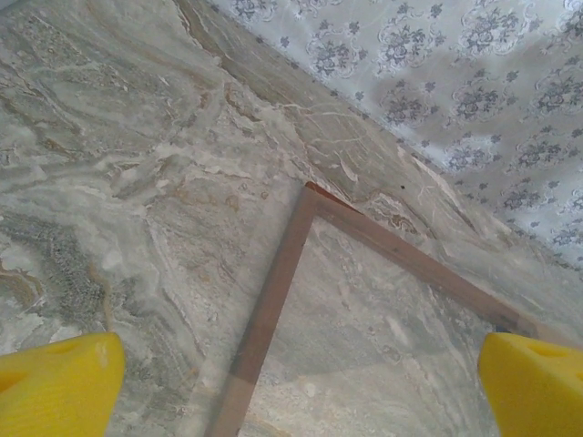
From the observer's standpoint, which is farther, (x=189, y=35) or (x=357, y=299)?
(x=189, y=35)

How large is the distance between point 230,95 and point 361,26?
0.554 ft

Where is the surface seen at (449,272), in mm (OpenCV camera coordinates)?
(183, 64, 424)

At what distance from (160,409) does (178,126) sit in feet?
0.755

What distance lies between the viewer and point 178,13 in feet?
1.276

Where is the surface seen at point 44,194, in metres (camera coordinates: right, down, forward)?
(-0.175, -0.017, 0.245)

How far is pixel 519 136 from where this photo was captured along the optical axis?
449 mm

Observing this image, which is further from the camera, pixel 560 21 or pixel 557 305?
pixel 557 305

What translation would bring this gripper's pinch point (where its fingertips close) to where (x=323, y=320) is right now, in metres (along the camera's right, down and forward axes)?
(0.023, 0.053, 0.219)

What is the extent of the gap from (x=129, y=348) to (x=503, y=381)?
22.1 centimetres

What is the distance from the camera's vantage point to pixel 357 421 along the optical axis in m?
0.286

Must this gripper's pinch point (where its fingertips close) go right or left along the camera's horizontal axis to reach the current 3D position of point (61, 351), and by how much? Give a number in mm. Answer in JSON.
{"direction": "left", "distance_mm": 54}

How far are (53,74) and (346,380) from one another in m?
0.348

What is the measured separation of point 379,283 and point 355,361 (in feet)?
0.281

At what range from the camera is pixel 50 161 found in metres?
0.257

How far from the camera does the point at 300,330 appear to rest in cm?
29.7

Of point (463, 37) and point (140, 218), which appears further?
point (463, 37)

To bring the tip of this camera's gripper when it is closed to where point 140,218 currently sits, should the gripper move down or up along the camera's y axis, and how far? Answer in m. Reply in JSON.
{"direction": "up", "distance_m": 0.035}

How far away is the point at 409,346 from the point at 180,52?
37.5 centimetres

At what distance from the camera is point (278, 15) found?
1.357 feet

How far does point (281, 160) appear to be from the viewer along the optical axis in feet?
1.213

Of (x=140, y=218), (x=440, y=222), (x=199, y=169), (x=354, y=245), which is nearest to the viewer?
(x=140, y=218)

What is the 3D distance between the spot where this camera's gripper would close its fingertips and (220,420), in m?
0.185

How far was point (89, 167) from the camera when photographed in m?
0.269

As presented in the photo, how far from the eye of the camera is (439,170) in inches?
20.23

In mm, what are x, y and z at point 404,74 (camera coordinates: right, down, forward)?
(130, -175, 428)

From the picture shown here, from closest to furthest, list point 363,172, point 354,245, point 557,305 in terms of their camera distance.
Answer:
point 354,245, point 363,172, point 557,305
